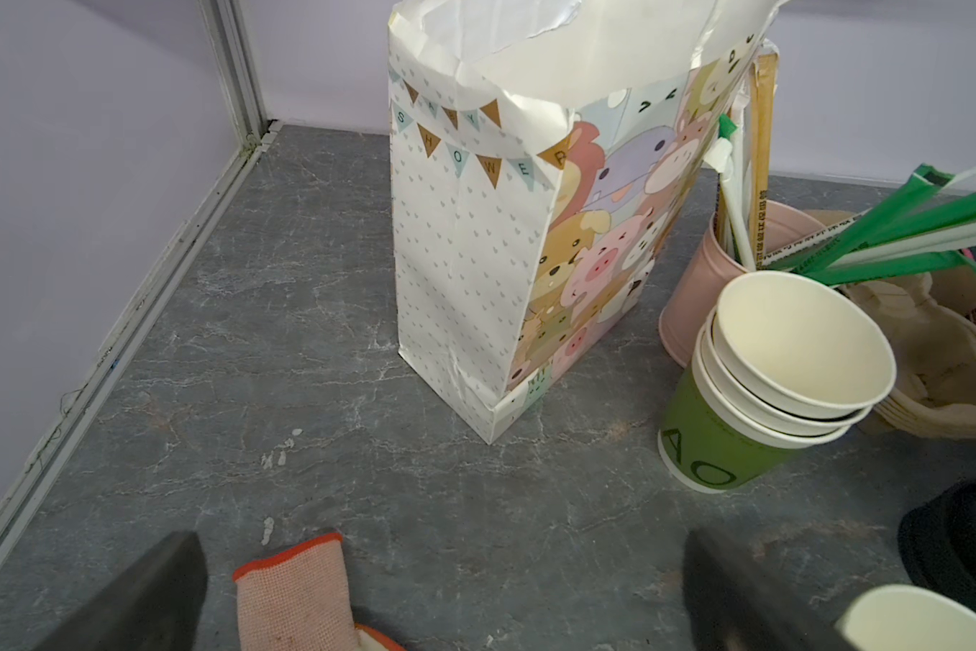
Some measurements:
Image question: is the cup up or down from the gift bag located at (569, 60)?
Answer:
down
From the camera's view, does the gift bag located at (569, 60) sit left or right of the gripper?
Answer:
right
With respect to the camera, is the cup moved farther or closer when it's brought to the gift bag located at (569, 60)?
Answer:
farther
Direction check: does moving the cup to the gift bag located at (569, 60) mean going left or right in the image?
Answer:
left
